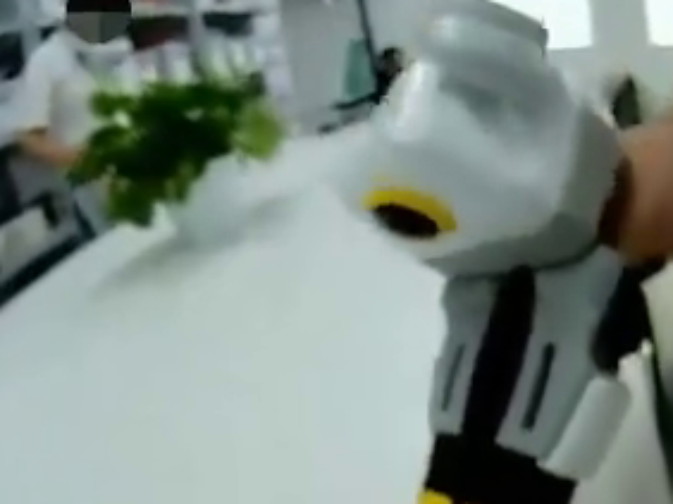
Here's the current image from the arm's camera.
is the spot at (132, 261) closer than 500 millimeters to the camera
No.
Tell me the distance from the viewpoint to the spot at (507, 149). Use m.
The spot at (507, 149) sits about 0.128 meters away.
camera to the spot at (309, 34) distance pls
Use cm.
Estimated at 493.8 centimeters.
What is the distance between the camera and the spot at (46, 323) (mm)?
I'd say 740 millimeters.
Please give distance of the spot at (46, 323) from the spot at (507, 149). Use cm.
About 81.9 centimeters, straight-line.
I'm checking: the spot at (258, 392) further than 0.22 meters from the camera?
Yes.
